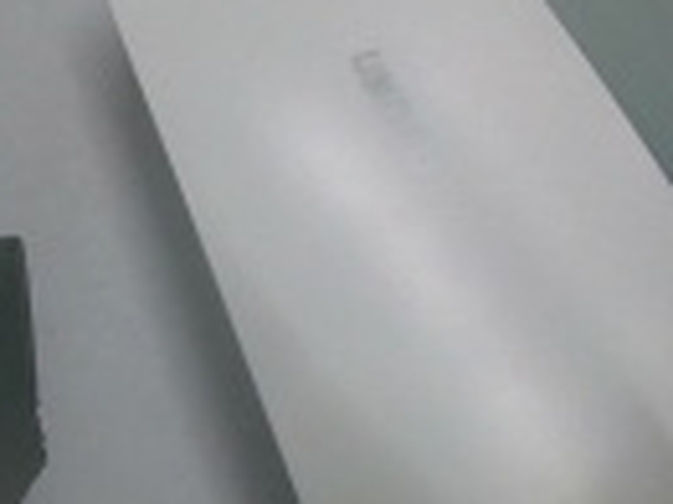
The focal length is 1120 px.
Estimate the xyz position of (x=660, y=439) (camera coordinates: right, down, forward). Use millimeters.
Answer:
(38, 22, 131)

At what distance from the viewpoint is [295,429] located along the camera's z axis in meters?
0.131

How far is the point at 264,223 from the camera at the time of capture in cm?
14.4

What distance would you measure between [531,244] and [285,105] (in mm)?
39

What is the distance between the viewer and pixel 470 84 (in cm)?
15.4

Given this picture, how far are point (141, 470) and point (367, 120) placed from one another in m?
0.058

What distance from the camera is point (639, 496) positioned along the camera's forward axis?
128 mm

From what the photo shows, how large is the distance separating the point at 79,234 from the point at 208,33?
0.039 meters

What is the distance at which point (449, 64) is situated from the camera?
6.14 inches

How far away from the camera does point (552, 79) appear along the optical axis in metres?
0.156

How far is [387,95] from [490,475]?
5.4 centimetres

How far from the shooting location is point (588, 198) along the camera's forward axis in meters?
0.144

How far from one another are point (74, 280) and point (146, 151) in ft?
0.087

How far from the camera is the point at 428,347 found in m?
0.134

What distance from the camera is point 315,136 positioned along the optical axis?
0.492 ft

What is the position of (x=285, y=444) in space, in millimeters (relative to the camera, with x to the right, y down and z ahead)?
(-6, 22, 130)

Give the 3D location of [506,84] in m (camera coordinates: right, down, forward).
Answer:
(0.024, -0.023, 0.154)
